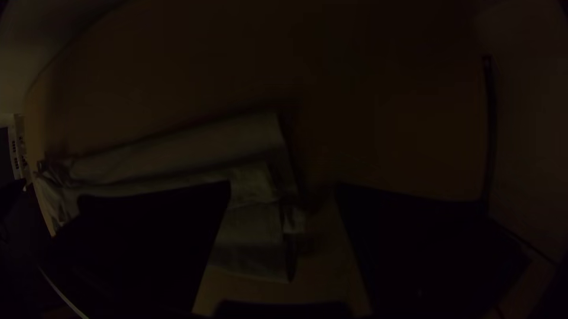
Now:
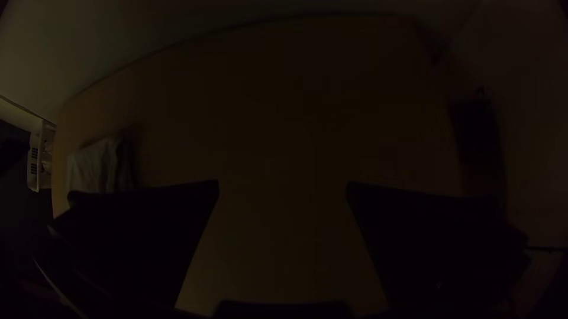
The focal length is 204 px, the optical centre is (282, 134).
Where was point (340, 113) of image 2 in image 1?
[379, 109]
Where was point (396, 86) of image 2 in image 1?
[447, 75]
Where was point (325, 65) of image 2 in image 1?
[359, 29]
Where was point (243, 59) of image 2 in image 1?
[225, 10]
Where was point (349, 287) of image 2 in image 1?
[359, 293]
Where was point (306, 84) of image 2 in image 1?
[331, 59]
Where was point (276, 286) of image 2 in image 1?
[286, 298]
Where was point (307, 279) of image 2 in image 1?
[319, 291]
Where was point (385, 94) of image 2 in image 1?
[434, 85]
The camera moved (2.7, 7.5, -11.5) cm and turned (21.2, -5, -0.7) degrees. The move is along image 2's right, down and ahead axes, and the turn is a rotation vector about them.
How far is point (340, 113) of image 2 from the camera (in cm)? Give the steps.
Match in image 1: (379, 109)
Lens distortion: too large to triangulate
Depth: about 28.6 cm
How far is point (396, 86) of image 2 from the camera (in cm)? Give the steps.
Match in image 1: (447, 75)
Lens distortion: too large to triangulate
Depth: about 28.6 cm
